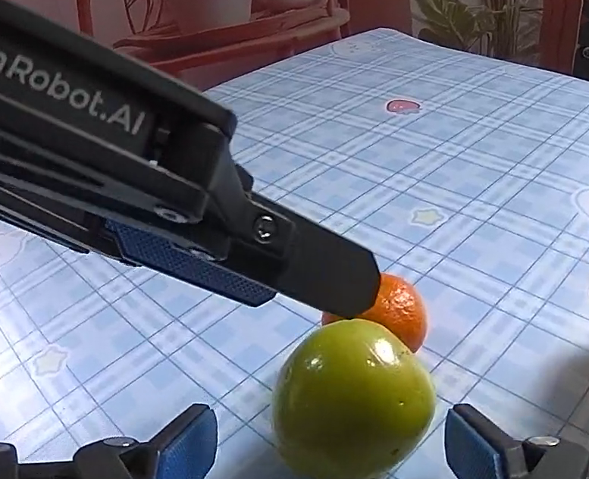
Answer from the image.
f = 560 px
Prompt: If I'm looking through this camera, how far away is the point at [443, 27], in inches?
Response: Depth: 38.2 in.

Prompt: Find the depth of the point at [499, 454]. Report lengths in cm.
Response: The depth is 9.7 cm.

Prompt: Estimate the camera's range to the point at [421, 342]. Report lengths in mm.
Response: Its depth is about 198 mm.

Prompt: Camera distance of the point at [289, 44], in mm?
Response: That's 909 mm.

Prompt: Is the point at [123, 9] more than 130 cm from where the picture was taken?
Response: no

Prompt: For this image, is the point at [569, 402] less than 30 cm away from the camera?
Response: yes

